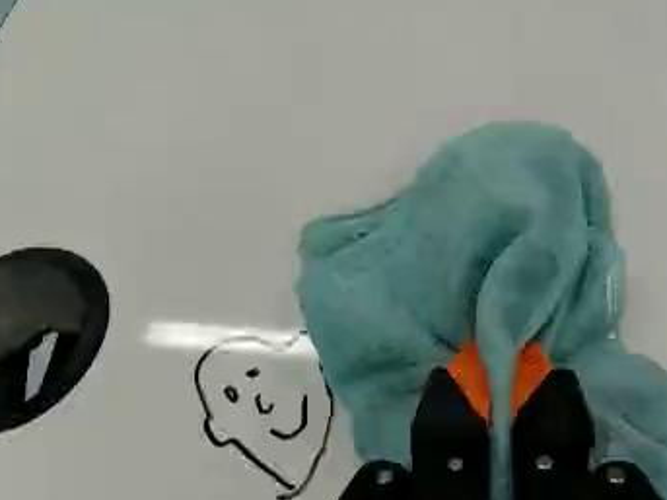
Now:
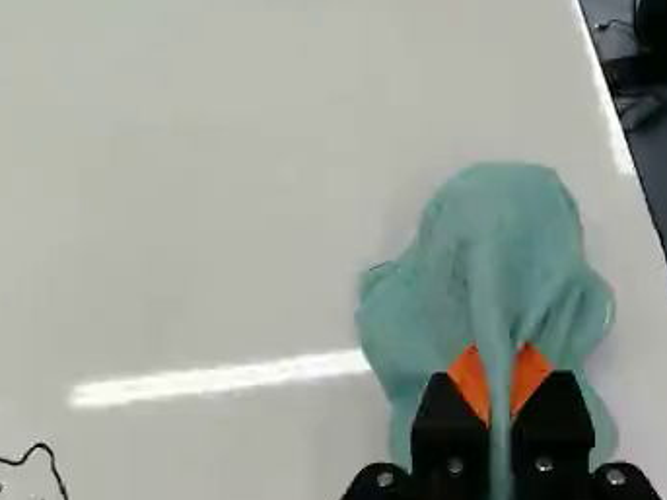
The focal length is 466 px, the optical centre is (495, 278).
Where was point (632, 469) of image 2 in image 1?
on the gripper
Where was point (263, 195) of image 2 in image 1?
[553, 117]
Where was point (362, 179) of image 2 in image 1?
[661, 119]
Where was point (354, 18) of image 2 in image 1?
out of view
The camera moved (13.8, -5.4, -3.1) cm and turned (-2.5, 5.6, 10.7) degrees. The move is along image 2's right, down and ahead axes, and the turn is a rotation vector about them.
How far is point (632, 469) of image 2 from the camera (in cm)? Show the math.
In image 1: it moves with the camera, so can't triangulate
Depth ≈ 12.6 cm
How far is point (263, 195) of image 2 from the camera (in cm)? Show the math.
In image 1: (553, 117)
Lens distortion: small
Without the rotation = (553, 117) rotated by (2.5, -5.6, -10.7) degrees = (475, 91)
Parallax in x = 475 − 263 = 212 px
Pixels from centre = 475 − 495 = -20 px
Depth = (focal length × move right − pixels from centre × move ahead) / parallax = (466 × 13.8 − (-20) × (-3.1)) / 212 = (6430.8 − 62) / 212 = 6368.8 / 212 = 30.0 cm
